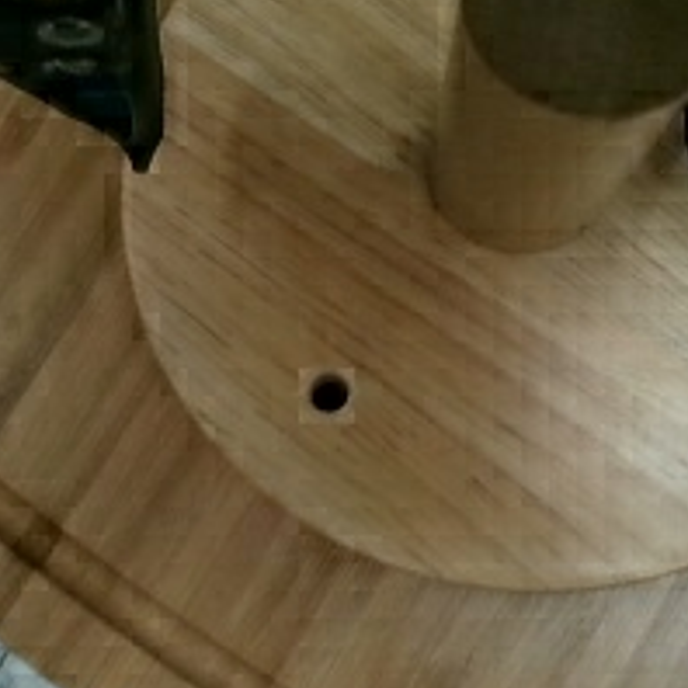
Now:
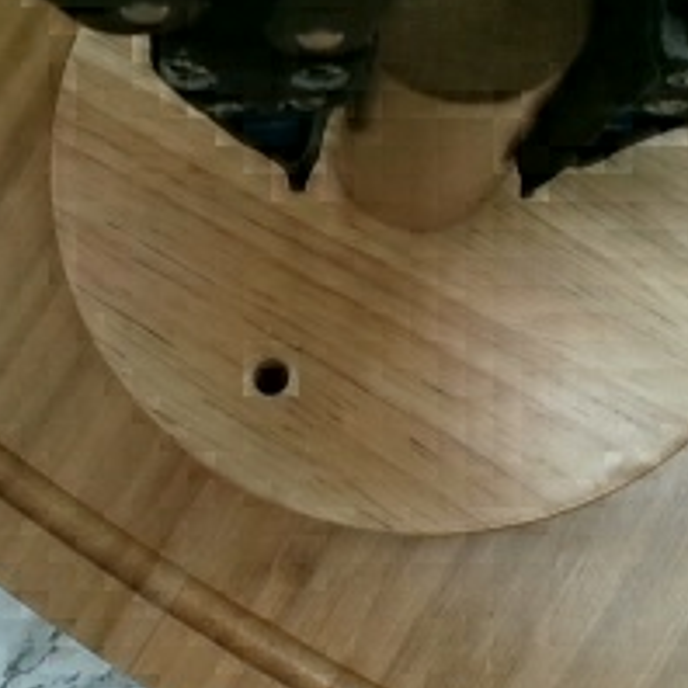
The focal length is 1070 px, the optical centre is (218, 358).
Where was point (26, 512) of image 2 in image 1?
[122, 631]
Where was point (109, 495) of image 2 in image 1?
[216, 611]
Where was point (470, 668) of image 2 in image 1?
out of view
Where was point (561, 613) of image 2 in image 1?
out of view
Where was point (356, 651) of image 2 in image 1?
out of view
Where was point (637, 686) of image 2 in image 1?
out of view
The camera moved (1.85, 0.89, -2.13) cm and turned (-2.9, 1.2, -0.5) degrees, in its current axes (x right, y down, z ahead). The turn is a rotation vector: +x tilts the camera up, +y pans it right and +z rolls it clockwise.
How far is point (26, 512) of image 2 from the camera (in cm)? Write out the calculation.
In image 1: (122, 631)
Lens distortion: small
Without the rotation = (122, 631) rotated by (2.9, -1.2, 0.5) degrees = (98, 574)
Shift in x = 98 - 26 = 72 px
Pixels from centre = 98 - 218 = -120 px
Depth = (focal length · move right - pixels from centre · move ahead) / shift = (1070 · 1.85 - (-120) · (-2.13)) / 72 = (1979.5 - 255.6) / 72 = 1723.9 / 72 = 23.9 cm
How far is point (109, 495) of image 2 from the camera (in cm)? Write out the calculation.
In image 1: (216, 611)
Lens distortion: small
Without the rotation = (216, 611) rotated by (2.9, -1.2, 0.5) degrees = (192, 554)
Shift in x = 192 - 109 = 83 px
Pixels from centre = 192 - 218 = -26 px
Depth = (focal length · move right - pixels from centre · move ahead) / shift = (1070 · 1.85 - (-26) · (-2.13)) / 83 = (1979.5 - 55.38) / 83 = 1924.12 / 83 = 23.2 cm
